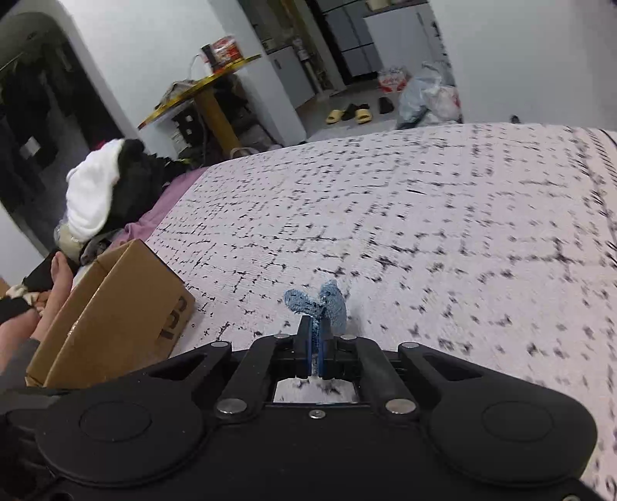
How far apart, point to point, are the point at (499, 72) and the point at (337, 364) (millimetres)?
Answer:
1344
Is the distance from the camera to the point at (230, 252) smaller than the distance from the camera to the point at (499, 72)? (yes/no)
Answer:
Yes.
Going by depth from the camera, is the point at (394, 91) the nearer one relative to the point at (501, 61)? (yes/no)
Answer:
No.
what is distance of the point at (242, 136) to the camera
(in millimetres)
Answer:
1622
